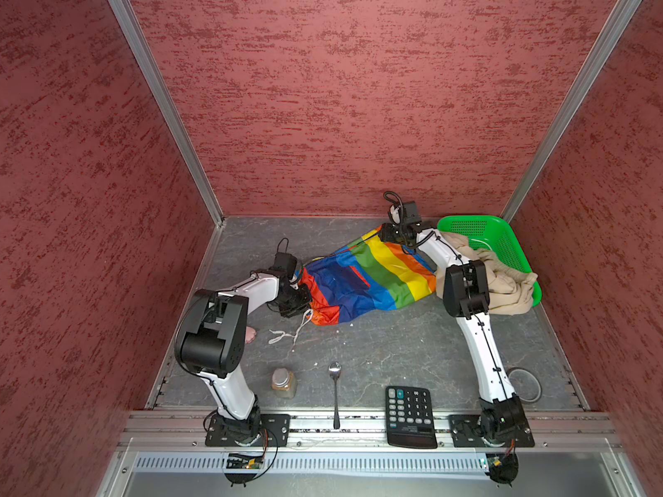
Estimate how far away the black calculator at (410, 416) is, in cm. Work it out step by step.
Opposite edges: (387, 418), (434, 415)
Real span ≈ 12.1 cm
Apparent span = √((434 − 387)² + (418 − 415)²) = 47 px
Focal length ≈ 300 px
Depth = focal length × real span / apparent span = 300 × 12.1 / 47 = 77.2 cm
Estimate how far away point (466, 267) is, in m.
0.725
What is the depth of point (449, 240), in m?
0.947
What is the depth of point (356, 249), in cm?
111.9
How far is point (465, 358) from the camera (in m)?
0.881
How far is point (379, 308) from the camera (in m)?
0.955
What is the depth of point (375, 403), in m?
0.799
